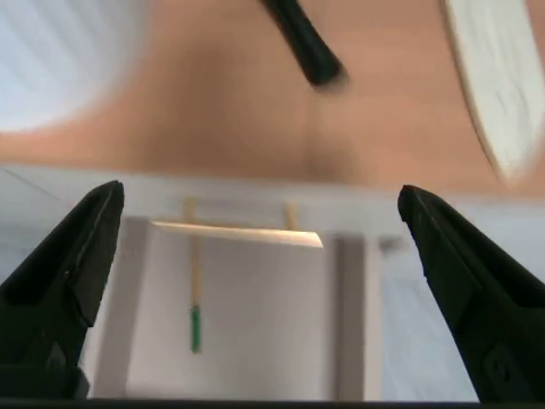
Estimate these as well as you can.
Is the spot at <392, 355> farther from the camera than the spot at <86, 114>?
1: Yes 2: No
1
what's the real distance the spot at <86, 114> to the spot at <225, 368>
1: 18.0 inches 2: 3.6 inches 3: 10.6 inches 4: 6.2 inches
1
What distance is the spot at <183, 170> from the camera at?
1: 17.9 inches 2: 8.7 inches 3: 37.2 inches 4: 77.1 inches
2
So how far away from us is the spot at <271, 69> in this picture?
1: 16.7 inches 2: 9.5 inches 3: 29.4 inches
2
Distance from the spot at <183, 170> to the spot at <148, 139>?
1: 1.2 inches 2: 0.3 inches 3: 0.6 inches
1
